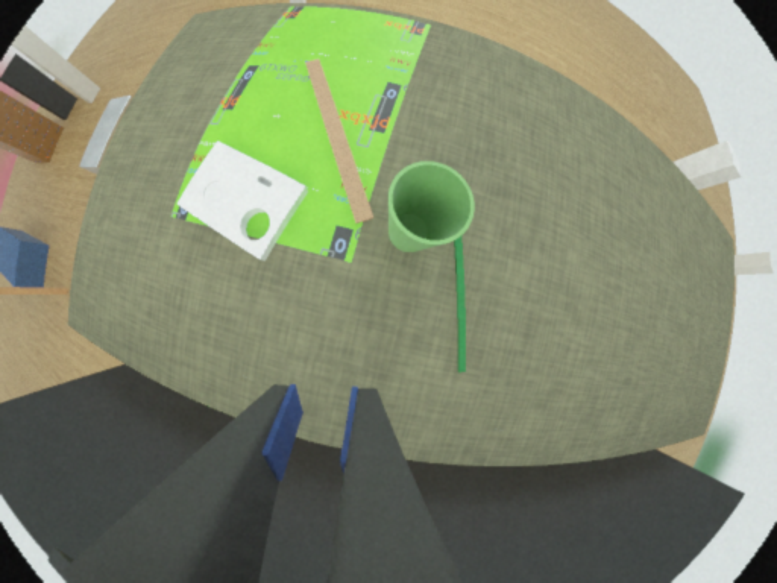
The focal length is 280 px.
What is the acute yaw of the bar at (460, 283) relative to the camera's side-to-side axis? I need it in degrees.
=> ~88°
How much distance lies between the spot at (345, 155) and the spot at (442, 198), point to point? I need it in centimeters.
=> ~13.9 cm
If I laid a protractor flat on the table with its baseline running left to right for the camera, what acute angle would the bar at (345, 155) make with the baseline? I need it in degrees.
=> ~72°
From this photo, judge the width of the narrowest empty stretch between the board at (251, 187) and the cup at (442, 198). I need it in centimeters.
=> ~10.2 cm
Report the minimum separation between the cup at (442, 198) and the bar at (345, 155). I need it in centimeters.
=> ~2.0 cm
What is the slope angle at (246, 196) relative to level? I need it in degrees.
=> ~0°
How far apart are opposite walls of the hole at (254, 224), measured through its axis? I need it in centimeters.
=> ~3.8 cm
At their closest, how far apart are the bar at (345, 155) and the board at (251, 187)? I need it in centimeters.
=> ~4.2 cm
